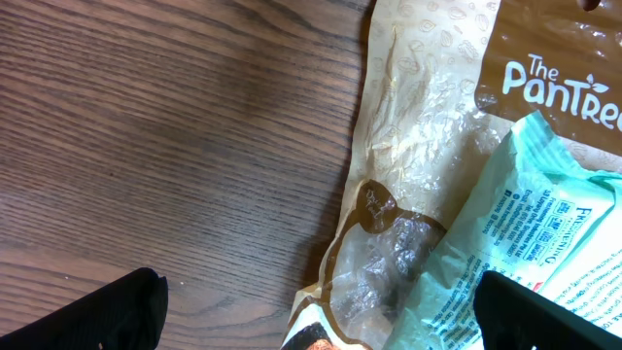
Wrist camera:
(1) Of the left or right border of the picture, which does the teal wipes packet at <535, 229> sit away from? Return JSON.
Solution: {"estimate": "left"}
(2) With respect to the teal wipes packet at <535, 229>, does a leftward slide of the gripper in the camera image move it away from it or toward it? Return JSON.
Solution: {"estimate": "away from it"}
